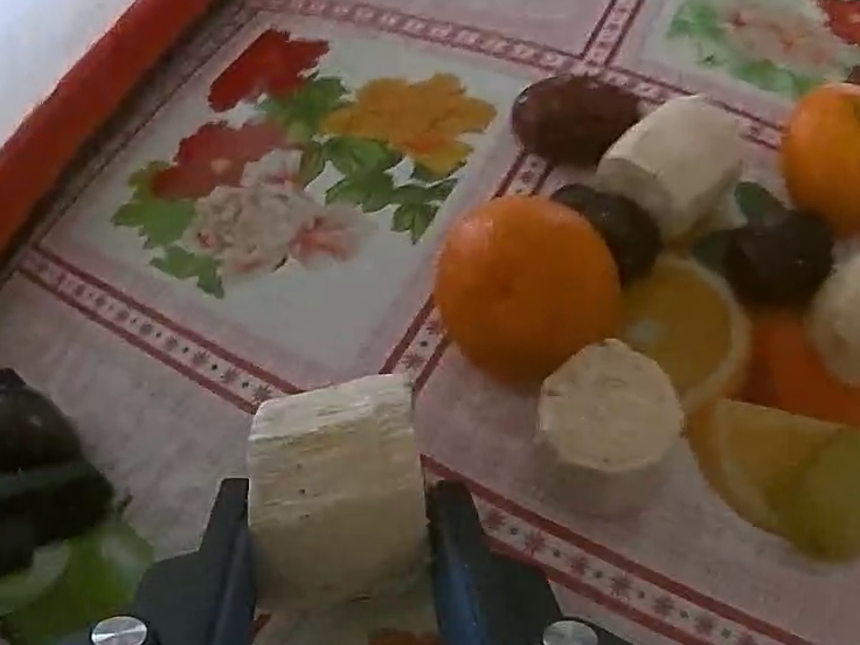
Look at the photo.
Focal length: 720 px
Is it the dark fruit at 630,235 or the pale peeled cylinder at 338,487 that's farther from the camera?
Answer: the dark fruit
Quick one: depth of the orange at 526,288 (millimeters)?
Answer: 123 mm
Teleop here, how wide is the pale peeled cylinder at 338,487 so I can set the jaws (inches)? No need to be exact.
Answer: 1 in
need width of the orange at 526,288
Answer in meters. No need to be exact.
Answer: 0.03 m
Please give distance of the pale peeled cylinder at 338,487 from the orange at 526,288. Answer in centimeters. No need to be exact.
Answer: 5 cm
